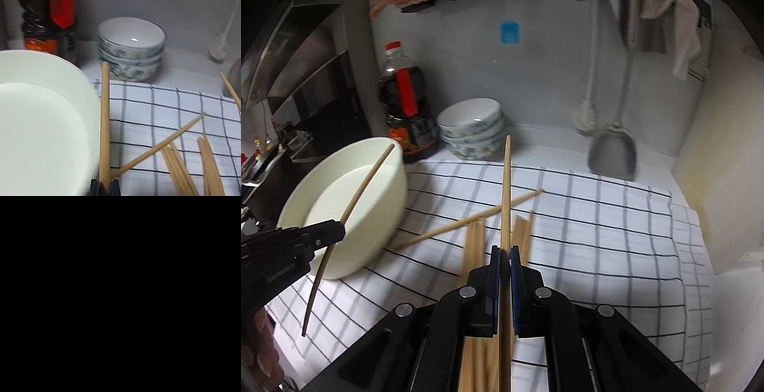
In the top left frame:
Between the checked cloth located at (169, 113) and the dark sauce bottle located at (49, 2), which is at greater depth?
=> the checked cloth
What's the distance to the big white bowl located at (0, 152) from the camera position?
=> about 207 millimetres
Who's closer to the camera, the wooden chopstick located at (104, 126) or pixel (62, 90)?
=> the wooden chopstick located at (104, 126)
For this image, is the camera closer to pixel (139, 67) or not, when compared with pixel (199, 179)?
=> nope
Find the distance between pixel (117, 153) and the camera.
=> about 260 millimetres
depth of pixel (192, 127)
=> about 317 millimetres
